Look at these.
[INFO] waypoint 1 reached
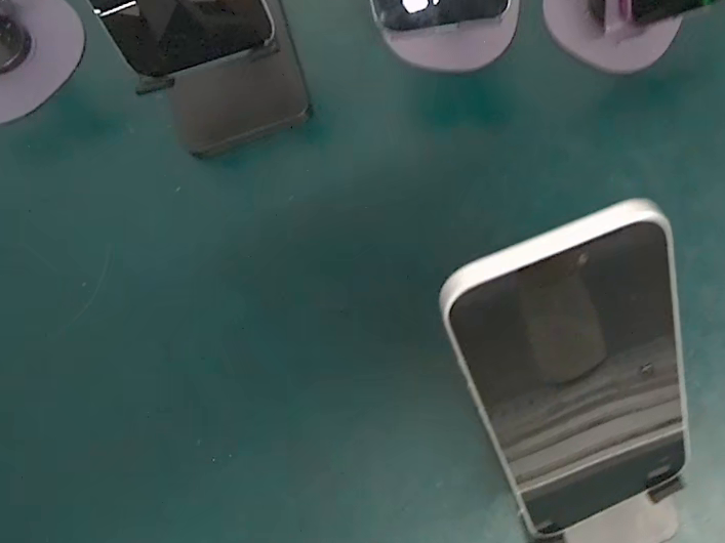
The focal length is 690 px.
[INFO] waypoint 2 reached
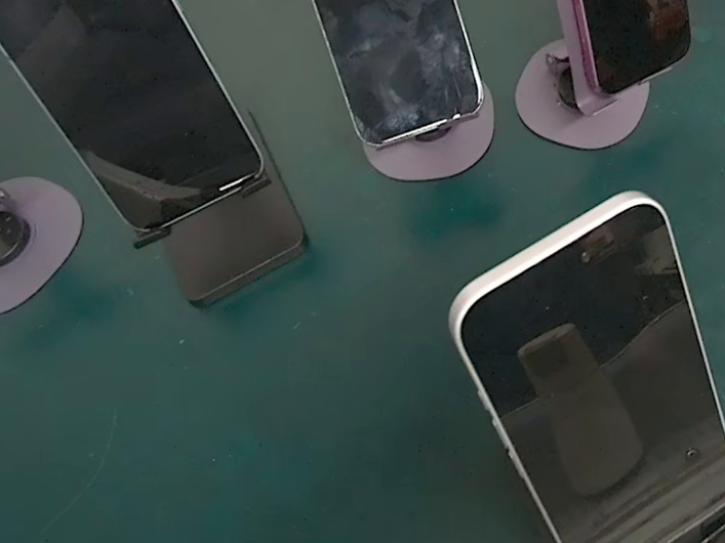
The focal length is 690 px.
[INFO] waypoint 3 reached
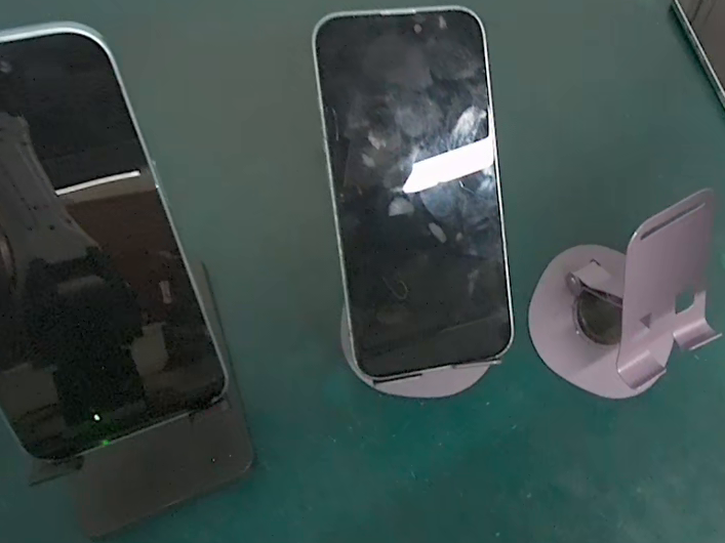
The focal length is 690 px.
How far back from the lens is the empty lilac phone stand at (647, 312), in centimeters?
30.8cm
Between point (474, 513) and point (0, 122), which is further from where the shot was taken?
point (474, 513)
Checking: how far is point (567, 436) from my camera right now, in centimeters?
34.7cm
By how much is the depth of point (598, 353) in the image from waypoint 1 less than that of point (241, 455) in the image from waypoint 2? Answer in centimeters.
16.5cm
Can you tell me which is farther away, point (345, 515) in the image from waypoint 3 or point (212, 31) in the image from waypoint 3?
point (212, 31) in the image from waypoint 3
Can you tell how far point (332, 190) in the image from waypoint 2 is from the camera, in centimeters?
43.7cm
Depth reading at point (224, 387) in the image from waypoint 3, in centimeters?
31.5cm
